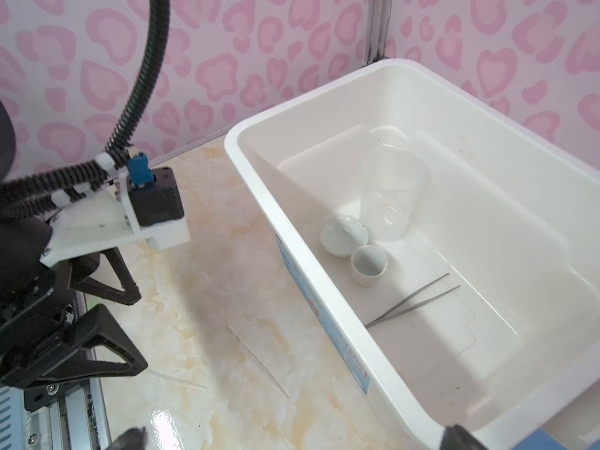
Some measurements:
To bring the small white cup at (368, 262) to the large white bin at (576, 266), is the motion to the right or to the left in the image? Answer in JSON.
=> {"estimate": "right"}
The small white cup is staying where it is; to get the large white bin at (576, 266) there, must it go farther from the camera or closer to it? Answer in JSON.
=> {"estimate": "farther"}
